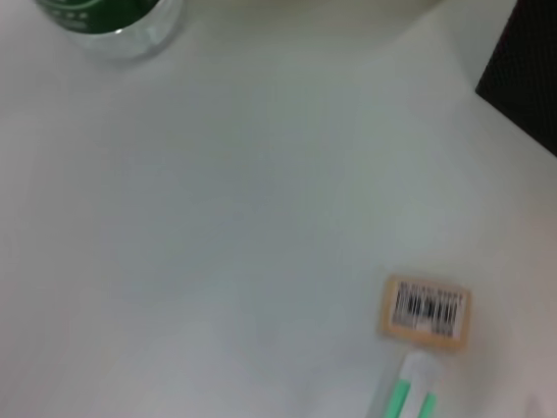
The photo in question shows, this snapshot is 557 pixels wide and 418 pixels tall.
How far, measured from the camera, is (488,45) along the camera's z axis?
26.6 cm

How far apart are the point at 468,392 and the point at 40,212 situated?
18.8 centimetres

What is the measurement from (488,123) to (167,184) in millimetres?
138

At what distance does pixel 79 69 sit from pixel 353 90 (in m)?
0.124

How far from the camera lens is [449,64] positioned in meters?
0.266

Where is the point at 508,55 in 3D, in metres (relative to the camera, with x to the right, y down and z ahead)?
(0.084, -0.056, 0.223)

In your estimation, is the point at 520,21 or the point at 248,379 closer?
the point at 520,21

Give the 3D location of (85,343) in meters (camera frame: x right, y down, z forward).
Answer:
(-0.076, 0.053, 0.251)

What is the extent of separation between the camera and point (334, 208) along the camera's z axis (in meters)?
0.254

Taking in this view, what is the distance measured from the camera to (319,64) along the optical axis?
0.272m

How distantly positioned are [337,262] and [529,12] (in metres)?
0.115

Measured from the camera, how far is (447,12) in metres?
0.272

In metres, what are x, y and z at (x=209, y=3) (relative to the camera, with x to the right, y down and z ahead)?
(-0.032, -0.095, 0.286)

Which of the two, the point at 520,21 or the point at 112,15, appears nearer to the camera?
the point at 520,21

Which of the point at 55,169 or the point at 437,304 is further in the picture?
the point at 55,169

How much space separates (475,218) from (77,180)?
0.551 ft

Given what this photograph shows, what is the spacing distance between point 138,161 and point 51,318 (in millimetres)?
73

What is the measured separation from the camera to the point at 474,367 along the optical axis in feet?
0.760

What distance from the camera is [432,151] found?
10.09 inches

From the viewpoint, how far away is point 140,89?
27.8 cm

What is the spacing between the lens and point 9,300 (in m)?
0.259
